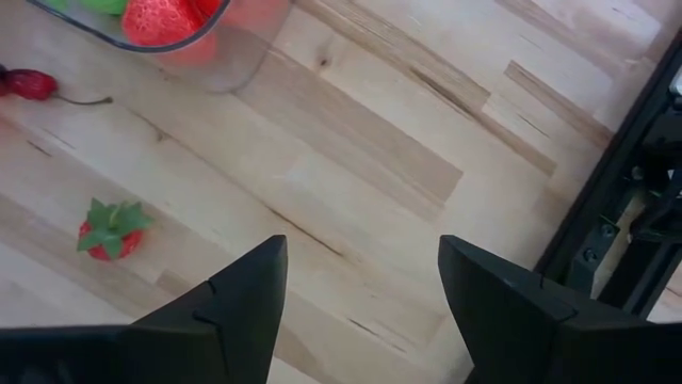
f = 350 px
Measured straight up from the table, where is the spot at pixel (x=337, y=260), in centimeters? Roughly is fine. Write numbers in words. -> zero centimetres
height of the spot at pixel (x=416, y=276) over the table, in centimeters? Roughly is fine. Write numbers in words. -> zero centimetres
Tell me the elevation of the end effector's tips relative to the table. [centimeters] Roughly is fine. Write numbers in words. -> thirteen centimetres
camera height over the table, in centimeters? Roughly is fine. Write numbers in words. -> twenty-four centimetres
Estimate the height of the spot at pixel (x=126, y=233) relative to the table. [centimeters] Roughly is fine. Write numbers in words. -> three centimetres
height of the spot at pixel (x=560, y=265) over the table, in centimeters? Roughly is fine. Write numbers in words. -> two centimetres
